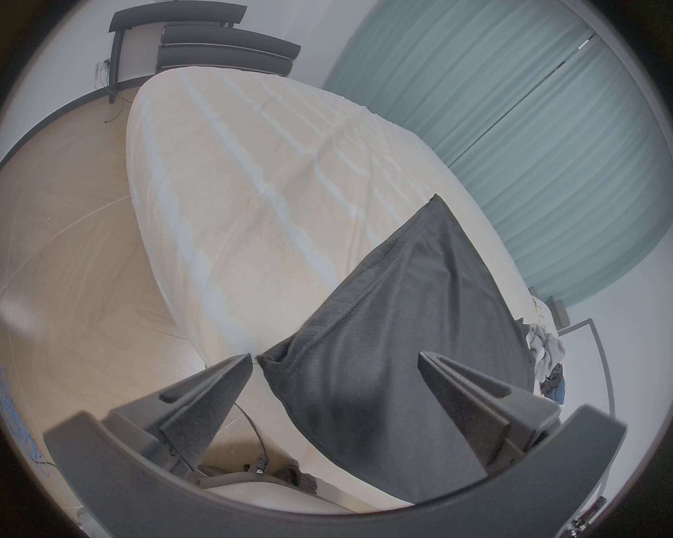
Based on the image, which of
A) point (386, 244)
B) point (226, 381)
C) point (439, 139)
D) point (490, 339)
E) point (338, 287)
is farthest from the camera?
point (439, 139)

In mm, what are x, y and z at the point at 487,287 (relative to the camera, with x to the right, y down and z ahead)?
(308, 36, 300)

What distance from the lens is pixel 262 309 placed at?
102mm

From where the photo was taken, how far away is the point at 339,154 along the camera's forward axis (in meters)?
0.23

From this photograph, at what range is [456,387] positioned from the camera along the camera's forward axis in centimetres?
5.6

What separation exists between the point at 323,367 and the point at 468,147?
5.624ft

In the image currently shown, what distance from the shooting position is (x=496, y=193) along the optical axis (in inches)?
41.39

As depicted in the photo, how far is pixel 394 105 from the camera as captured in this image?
1.22 metres

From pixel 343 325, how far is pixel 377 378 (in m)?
0.04

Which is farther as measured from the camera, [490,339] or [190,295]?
[490,339]

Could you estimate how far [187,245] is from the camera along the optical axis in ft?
0.33

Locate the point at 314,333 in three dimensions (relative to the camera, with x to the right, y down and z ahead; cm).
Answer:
(-1.3, 3.9, 10.7)

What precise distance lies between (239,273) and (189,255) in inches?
1.50

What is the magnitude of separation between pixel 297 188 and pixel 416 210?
0.687ft

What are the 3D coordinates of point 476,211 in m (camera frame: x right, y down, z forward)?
(0.696, -0.286, 0.737)

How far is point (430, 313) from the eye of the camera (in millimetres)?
166

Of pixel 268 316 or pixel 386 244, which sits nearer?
pixel 268 316

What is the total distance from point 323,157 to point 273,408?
0.832 feet

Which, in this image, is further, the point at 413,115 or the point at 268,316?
the point at 413,115

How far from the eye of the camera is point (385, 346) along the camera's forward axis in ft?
0.41

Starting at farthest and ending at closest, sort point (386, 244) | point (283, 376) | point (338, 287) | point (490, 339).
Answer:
point (490, 339)
point (386, 244)
point (338, 287)
point (283, 376)

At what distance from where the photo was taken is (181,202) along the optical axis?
0.10 m

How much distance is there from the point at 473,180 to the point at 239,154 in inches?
64.70
